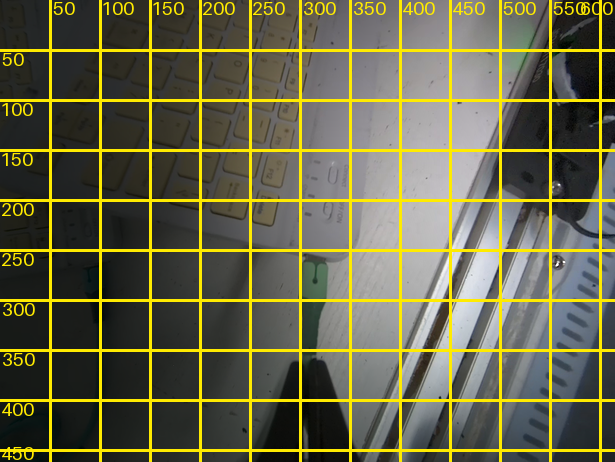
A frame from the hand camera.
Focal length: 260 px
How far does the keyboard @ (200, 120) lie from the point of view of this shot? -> 0.108 m.
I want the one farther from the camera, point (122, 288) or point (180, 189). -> Point (122, 288).
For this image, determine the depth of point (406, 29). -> 0.183 m.
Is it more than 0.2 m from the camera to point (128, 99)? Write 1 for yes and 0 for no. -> 0
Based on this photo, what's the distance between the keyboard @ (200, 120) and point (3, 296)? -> 0.166 m.
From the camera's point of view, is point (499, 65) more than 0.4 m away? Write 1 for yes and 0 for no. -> 0
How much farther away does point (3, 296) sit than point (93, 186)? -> 0.059 m.
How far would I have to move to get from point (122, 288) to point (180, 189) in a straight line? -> 0.102 m.
